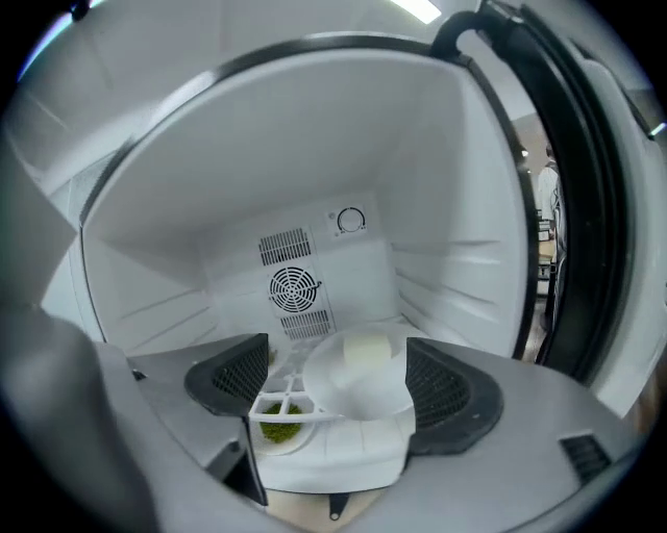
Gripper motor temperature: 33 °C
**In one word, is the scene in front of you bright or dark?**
Bright

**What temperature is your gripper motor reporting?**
My gripper motor is reporting 33 °C.

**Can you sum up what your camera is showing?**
My gripper is reaching into an open white compartment that looks like a small fridge, with white dishes and a white rack near the bottom.

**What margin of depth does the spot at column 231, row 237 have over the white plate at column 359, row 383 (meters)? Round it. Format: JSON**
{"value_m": 0.12}

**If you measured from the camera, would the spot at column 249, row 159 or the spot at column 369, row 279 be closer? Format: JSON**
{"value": "spot at column 249, row 159"}

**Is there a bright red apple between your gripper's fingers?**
No, there is no red apple there.

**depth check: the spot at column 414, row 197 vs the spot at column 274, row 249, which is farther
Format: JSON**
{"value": "spot at column 274, row 249"}

